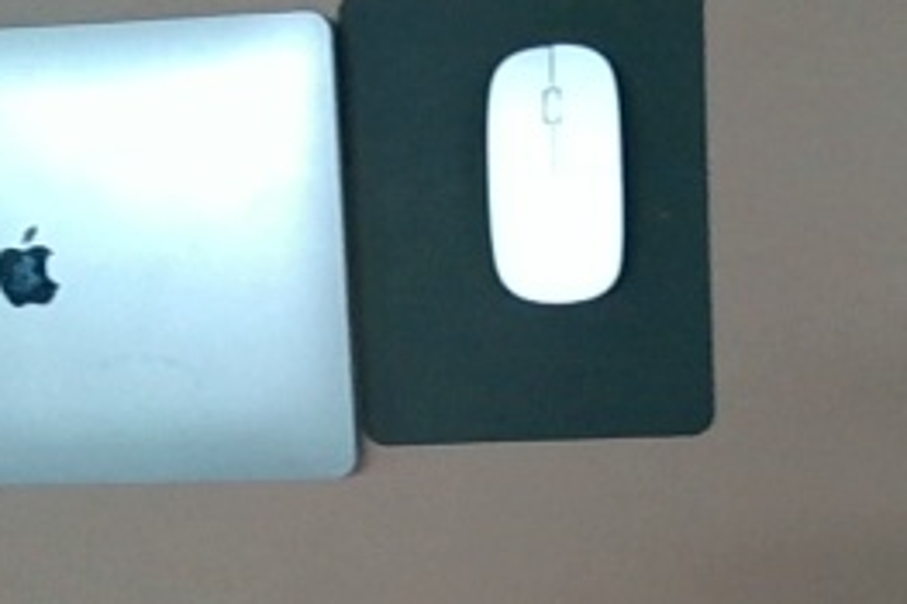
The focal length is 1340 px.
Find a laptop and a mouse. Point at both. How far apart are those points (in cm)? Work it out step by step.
Laptop: pixel (25, 257), depth ≈ 61.9 cm
Mouse: pixel (553, 94), depth ≈ 58.6 cm
Gap in the image plane ≈ 25.4 cm
Depth gap = 61.9 - 58.6 = 3.3 cm
Total distance = √(gap in the image plane² + depth gap²) = √(25.4² + 3.3²) = 25.6 cm
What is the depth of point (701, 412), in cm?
62.0
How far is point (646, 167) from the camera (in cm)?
60.5
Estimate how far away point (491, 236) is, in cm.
61.1
